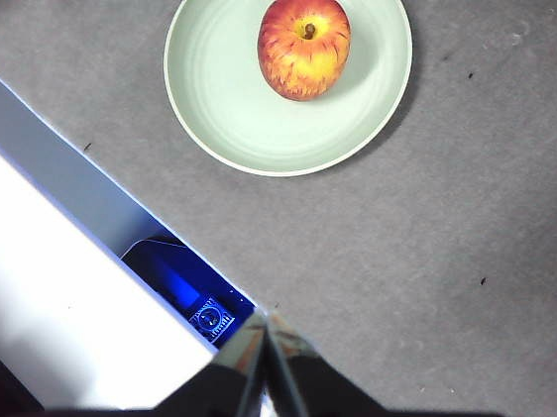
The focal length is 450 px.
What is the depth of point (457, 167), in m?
0.358
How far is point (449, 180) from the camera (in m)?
0.358
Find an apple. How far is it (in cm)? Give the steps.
Position in the image: (303, 34)
Opposite edges: (258, 50), (348, 50)
Span in pixels = 348 − 258 = 90 px
True span ≈ 6.5 cm
Depth = focal length × true span ÷ span in pixels = 450 × 6.5 ÷ 90 = 32.5 cm
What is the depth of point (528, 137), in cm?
35.3
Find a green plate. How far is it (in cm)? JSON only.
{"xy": [260, 133], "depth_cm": 38.1}
